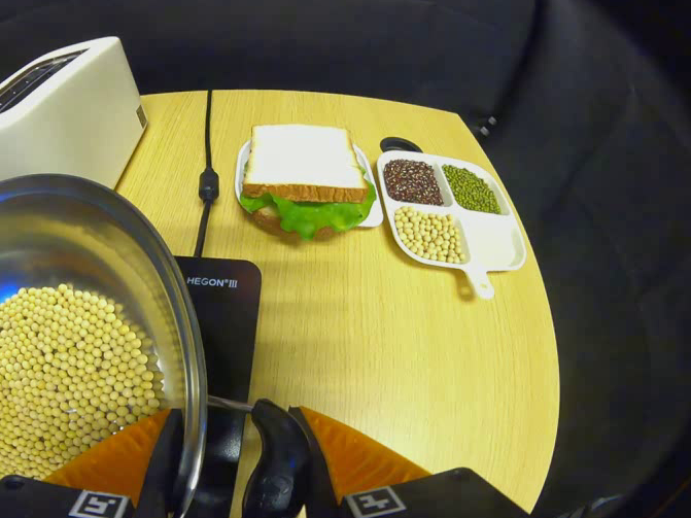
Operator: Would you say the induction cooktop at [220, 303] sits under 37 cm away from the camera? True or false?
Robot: True.
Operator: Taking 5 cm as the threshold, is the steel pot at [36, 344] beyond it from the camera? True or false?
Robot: True.
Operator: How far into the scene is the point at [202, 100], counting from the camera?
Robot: 36.8 cm.
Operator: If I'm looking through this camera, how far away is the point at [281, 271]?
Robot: 25.2 cm.
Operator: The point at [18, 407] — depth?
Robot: 10.5 cm.
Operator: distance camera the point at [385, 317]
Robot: 25.1 cm.
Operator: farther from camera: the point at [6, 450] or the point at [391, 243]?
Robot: The point at [391, 243].
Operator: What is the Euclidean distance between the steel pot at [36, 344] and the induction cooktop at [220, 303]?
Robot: 13.0 cm.
